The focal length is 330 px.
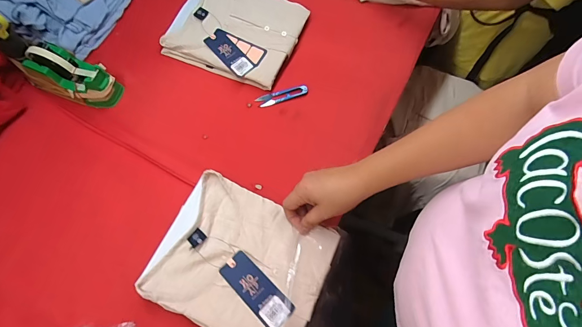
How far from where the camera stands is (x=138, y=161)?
1.970ft

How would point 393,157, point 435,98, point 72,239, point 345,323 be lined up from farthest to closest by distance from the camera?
point 345,323
point 435,98
point 72,239
point 393,157

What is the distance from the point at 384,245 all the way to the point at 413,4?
95.4 cm

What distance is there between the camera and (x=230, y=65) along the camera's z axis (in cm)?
65.3

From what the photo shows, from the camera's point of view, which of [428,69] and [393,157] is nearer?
[393,157]

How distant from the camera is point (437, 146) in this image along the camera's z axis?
16.60 inches

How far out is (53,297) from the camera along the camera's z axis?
525 millimetres

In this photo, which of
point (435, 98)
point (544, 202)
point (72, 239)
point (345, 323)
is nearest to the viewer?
point (544, 202)

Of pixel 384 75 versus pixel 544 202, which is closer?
pixel 544 202

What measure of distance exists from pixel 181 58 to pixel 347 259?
3.384ft

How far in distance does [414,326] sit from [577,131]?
244mm

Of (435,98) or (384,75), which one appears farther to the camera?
(435,98)

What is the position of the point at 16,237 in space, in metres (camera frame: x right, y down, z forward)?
(-0.459, 0.123, 0.553)

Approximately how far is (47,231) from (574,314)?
2.261 ft

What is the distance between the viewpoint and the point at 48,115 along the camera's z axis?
24.53 inches

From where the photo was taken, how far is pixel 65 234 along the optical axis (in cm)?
56.7

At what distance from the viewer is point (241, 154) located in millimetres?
609

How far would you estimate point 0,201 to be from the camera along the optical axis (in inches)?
22.46

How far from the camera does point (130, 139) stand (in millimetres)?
616

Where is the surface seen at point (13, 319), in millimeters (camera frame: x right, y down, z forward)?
(-419, 237, 500)

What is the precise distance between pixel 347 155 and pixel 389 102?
160 mm

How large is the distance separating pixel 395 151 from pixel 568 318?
0.28 metres

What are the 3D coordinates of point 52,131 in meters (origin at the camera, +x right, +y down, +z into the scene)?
(-0.444, -0.060, 0.615)
